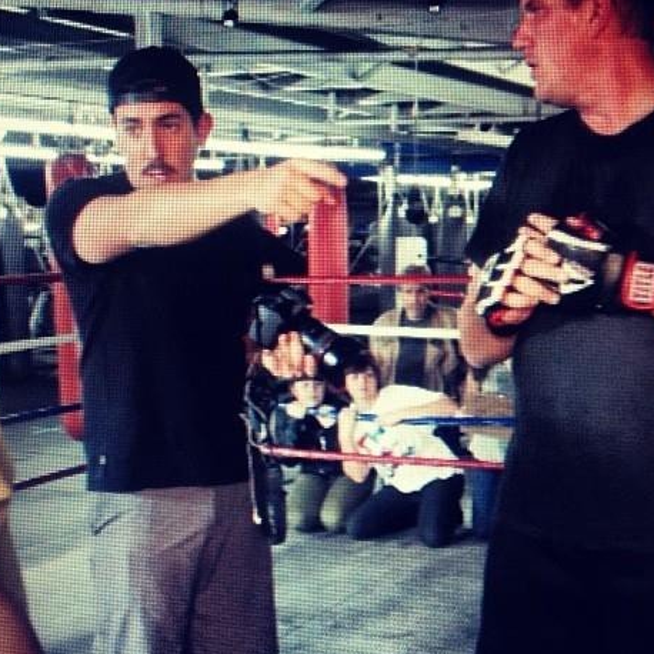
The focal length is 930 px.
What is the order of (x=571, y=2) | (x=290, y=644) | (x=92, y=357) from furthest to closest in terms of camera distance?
(x=290, y=644) > (x=92, y=357) > (x=571, y=2)

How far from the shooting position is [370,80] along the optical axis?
6.08 meters

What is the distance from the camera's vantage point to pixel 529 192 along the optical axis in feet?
4.94

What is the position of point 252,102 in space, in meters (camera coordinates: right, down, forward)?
(-0.65, -1.95, 8.05)

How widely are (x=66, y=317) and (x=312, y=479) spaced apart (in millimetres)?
2424

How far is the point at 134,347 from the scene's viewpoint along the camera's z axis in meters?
1.65

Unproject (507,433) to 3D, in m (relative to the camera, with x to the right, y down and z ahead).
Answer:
(0.75, 0.44, 3.92)

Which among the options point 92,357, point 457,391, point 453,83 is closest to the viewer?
point 92,357

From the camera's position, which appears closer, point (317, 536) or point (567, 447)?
point (567, 447)

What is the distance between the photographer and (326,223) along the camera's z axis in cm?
795

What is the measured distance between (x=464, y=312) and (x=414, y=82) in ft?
16.5

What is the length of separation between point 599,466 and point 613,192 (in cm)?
41

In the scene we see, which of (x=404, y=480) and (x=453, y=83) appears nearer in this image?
(x=404, y=480)

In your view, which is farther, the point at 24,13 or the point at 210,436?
the point at 24,13

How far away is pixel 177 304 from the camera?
1660 millimetres

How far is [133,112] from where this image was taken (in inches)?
66.2

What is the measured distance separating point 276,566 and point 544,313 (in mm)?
2384

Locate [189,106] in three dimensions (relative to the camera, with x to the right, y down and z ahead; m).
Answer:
(-0.26, -0.41, 1.73)

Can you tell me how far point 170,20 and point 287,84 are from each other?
2.48 metres

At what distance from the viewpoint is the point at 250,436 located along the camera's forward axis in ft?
6.06

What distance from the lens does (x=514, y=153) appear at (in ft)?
5.02

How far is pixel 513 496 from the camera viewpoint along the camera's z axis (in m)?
1.49

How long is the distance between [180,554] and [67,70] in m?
5.41
